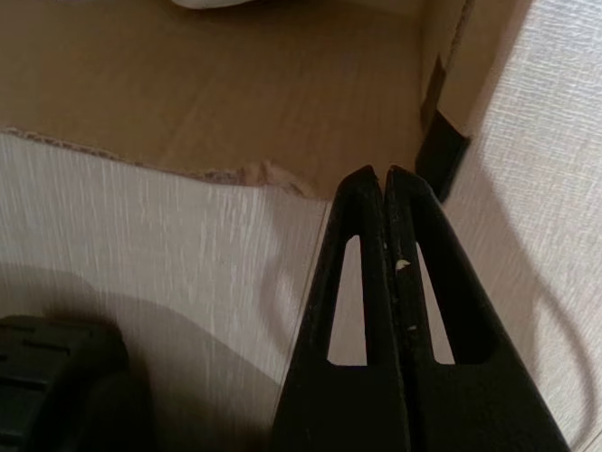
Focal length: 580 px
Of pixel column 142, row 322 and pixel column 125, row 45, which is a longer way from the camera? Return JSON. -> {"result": "pixel column 142, row 322"}
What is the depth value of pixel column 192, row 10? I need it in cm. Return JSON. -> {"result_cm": 21.0}
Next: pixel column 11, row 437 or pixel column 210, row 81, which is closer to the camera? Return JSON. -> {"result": "pixel column 210, row 81"}
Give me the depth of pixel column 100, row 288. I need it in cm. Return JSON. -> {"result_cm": 36.6}
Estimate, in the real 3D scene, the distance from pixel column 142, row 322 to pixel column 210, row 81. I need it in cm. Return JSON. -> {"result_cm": 23.3}
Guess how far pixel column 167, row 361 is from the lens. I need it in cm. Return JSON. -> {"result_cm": 40.3}
